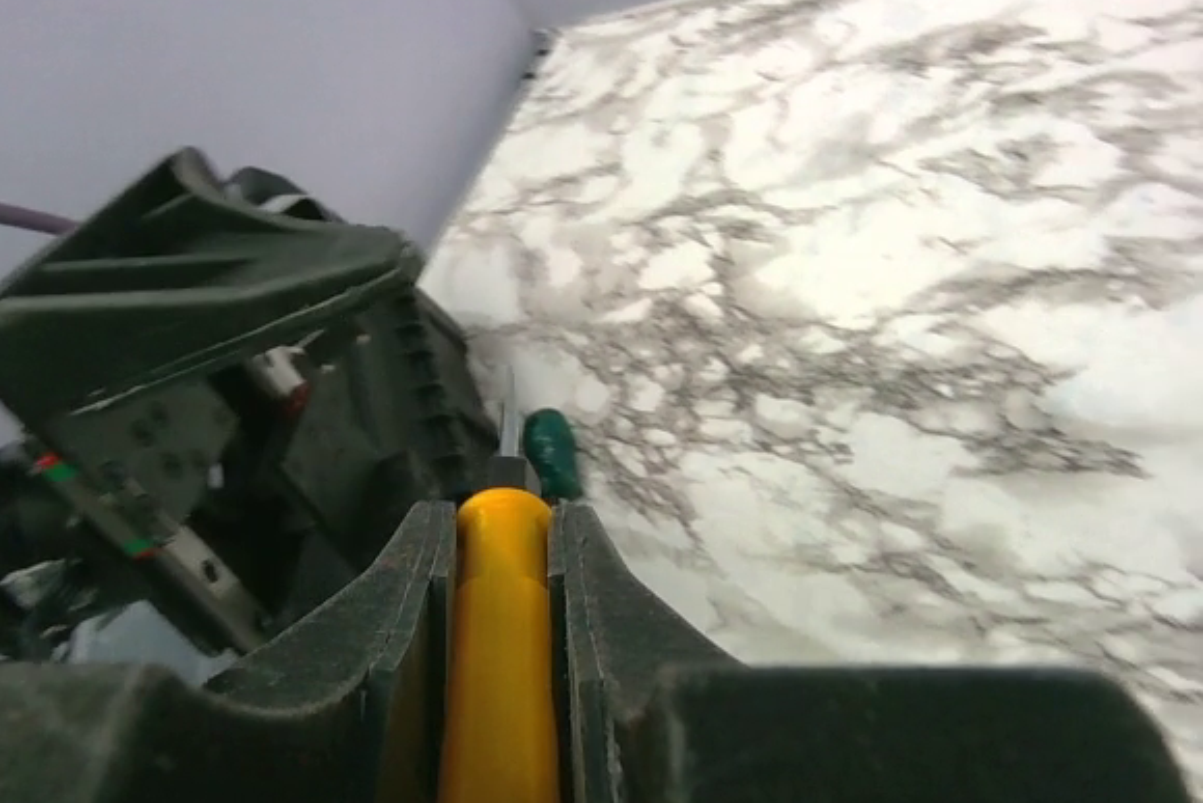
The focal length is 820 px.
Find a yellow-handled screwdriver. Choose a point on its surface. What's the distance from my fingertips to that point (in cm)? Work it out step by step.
Where the fingertips would meet: at (511, 527), depth ≈ 14.9 cm
Yellow-handled screwdriver: at (500, 797), depth ≈ 9.0 cm
Ahead = object depth - fingertip depth = 9.0 - 14.9 = -5.9 cm
Right of the fingertips ≈ 0.1 cm
Down from the fingertips ≈ 2.2 cm
Distance = √(ahead² + right² + down²) = √((-5.9)² + 0.1² + 2.2²) = 6.3 cm
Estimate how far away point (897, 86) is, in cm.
50.7
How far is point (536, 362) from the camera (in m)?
0.584
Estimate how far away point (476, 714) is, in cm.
9.8
